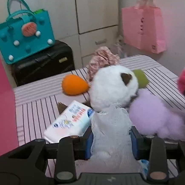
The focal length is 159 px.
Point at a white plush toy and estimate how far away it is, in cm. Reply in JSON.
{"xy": [114, 89], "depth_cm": 23.4}
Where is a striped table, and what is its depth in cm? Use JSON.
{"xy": [34, 110], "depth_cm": 27.6}
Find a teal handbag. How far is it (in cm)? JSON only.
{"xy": [24, 33], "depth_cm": 64.0}
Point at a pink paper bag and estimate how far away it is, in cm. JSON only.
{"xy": [144, 29], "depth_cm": 86.9}
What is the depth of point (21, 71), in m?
0.707
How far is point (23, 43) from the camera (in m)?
0.686
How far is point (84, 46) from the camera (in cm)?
112.5
